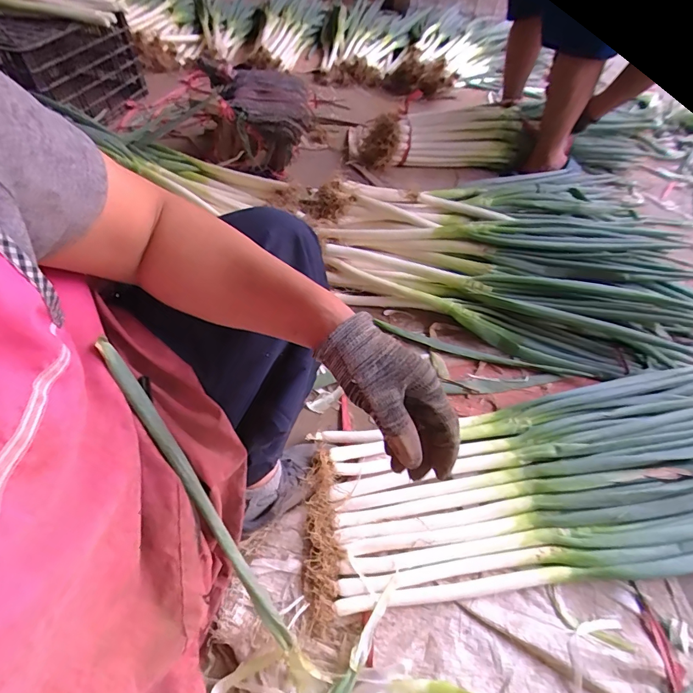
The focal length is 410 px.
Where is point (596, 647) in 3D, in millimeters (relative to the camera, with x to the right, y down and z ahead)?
(343, 413, 559)

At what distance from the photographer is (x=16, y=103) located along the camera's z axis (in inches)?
8.91

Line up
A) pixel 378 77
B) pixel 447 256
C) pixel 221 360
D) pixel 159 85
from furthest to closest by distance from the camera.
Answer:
pixel 378 77 > pixel 159 85 > pixel 447 256 > pixel 221 360

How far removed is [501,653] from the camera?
560 mm

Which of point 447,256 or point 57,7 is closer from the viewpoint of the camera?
point 447,256

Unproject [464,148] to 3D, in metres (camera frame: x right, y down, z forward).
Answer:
(0.366, -0.612, 1.264)

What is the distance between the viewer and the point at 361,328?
0.300 metres

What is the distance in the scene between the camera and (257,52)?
1615mm

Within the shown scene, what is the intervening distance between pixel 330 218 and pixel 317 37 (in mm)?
1453

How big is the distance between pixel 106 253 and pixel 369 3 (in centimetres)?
242.3

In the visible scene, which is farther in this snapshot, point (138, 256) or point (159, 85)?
point (159, 85)

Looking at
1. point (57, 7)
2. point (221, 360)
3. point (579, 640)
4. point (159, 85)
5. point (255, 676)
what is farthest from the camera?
point (159, 85)

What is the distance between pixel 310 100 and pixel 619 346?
47.43 inches

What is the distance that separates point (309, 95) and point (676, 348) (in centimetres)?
128.5

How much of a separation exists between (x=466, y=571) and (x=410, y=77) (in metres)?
1.844

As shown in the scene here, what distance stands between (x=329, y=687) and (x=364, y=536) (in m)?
0.184

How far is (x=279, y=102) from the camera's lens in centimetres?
112.8

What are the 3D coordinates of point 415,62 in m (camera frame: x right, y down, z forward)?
(0.282, -1.165, 1.674)

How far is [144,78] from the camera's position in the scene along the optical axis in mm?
1493

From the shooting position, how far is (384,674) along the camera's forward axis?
530 mm

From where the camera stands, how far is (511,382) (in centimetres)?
83.4

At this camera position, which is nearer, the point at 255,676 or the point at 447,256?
the point at 255,676

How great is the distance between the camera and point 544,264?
903mm
